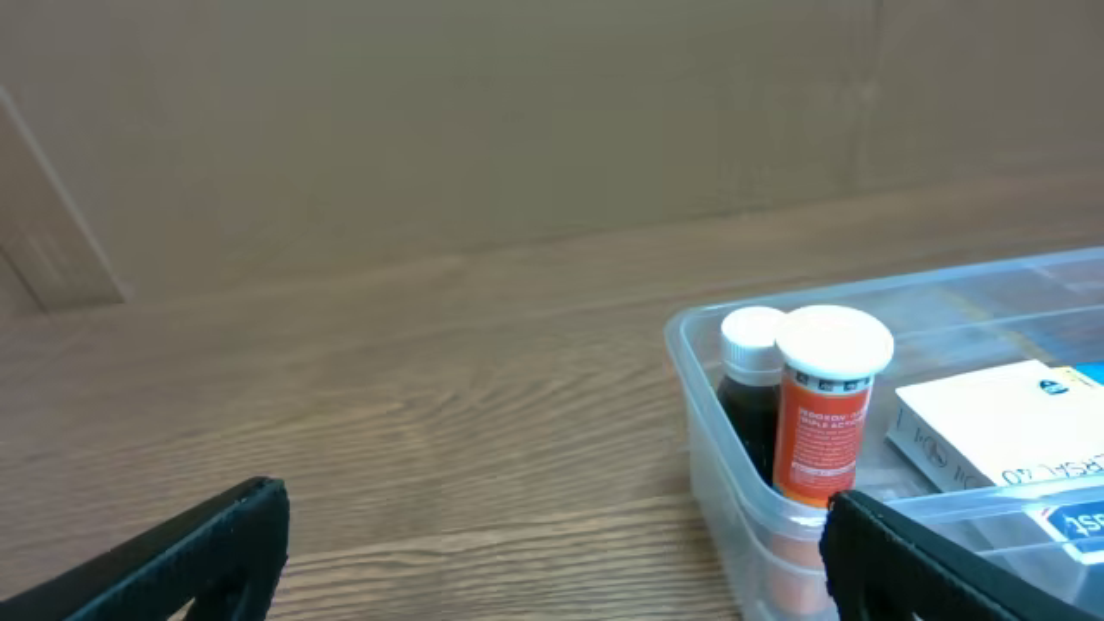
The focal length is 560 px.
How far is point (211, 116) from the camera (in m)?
0.515
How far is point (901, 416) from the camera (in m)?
0.294
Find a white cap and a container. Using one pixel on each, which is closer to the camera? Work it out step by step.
White cap: at (749, 352), depth ≈ 21.7 cm
Container: at (975, 318), depth ≈ 28.3 cm
Depths: 21.7 < 28.3
Closer to the camera: white cap
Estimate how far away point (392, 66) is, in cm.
50.9
